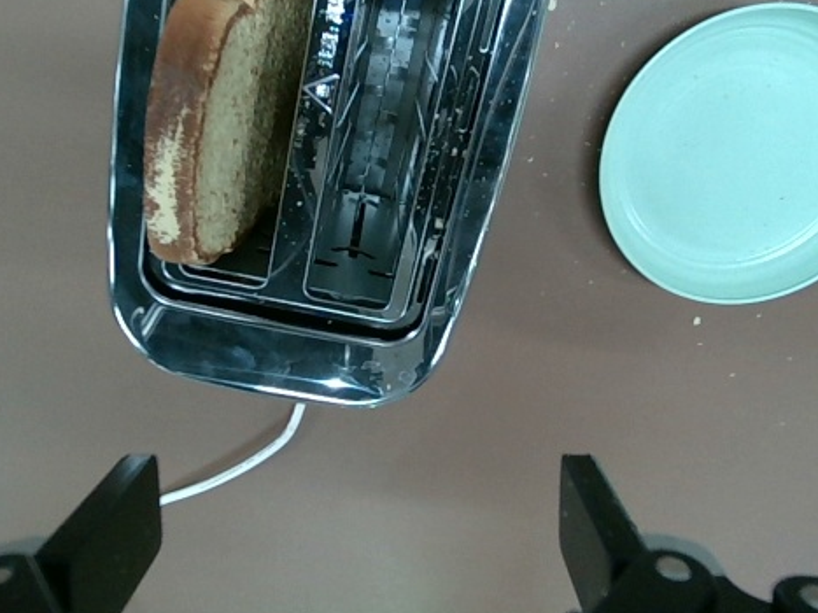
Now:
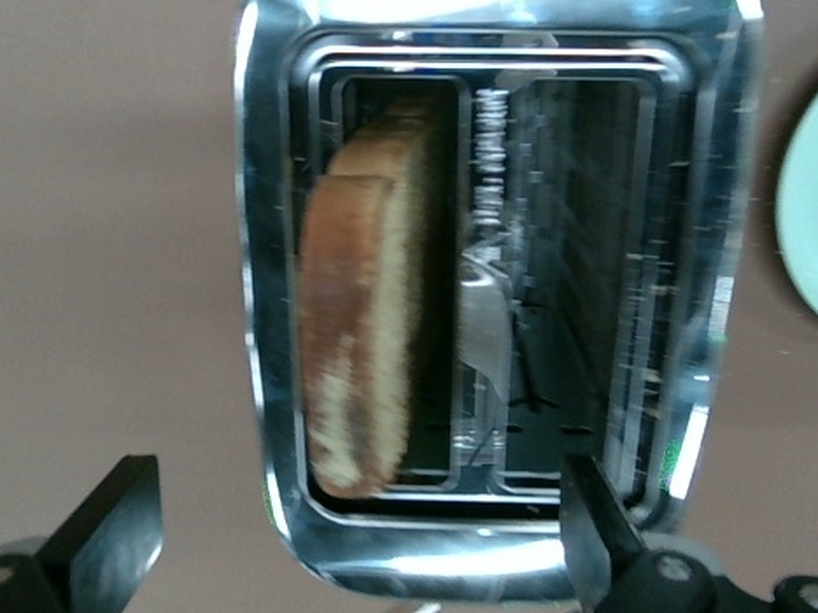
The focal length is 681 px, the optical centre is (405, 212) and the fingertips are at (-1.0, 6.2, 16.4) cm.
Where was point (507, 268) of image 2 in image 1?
[332, 105]
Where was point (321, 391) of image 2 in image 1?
[159, 151]
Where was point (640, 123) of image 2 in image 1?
[459, 9]
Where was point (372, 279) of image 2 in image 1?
[214, 69]
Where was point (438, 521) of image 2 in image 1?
[248, 316]
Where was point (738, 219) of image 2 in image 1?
[525, 105]
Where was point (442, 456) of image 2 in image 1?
[263, 267]
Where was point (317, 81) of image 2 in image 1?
out of view
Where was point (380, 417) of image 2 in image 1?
[206, 195]
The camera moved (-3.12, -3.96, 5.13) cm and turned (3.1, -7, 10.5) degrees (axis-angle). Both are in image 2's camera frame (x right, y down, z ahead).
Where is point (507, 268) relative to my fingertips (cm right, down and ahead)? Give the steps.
Same point in image 1: (332, 105)
Lens distortion: small
Corrected for the turn = (332, 105) rotated by (-3.1, 7, -10.5) degrees = (401, 150)
Disparity in y = 150 − 268 = -118 px
Pixels from centre = 150 − 212 = -62 px
Depth = (focal length × move down − pixels from centre × move ahead) / disparity = (681 × (-3.96) − (-62) × 5.13) / (-118) = (-2696.76 − (-318.06)) / (-118) = -2378.7 / (-118) = 20.2 cm
Right of the camera = (x − centre x) × depth / focal length = (507 − 405) × 20.2 / 681 = 3.0 cm
Down from the camera = (y − centre y) × depth / focal length = (268 − 212) × 20.2 / 681 = 1.7 cm
Offset = (right, down, depth) − fingertips = (3.0, 1.7, 20.2) − (-1.0, 6.2, 16.4) = (4.0, -4.5, 3.8) cm
Between the fingers? no
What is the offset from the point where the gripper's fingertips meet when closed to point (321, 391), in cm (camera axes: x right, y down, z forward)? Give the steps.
Same point in image 1: (159, 151)
Lens distortion: small
Corrected for the turn = (159, 151) rotated by (-3.1, 7, -10.5) degrees = (246, 226)
Disparity in y = 226 − 391 = -165 px
Pixels from centre = 226 − 212 = 14 px
Depth = (focal length × move down − pixels from centre × move ahead) / disparity = (681 × (-3.96) − 14 × 5.13) / (-165) = (-2696.76 − 71.82) / (-165) = -2768.58 / (-165) = 16.8 cm
Right of the camera = (x − centre x) × depth / focal length = (321 − 405) × 16.8 / 681 = -2.1 cm
Down from the camera = (y − centre y) × depth / focal length = (391 − 212) × 16.8 / 681 = 4.4 cm
Offset = (right, down, depth) − fingertips = (-2.1, 4.4, 16.8) − (-1.0, 6.2, 16.4) = (-1.1, -1.8, 0.4) cm
Between the fingers? maybe
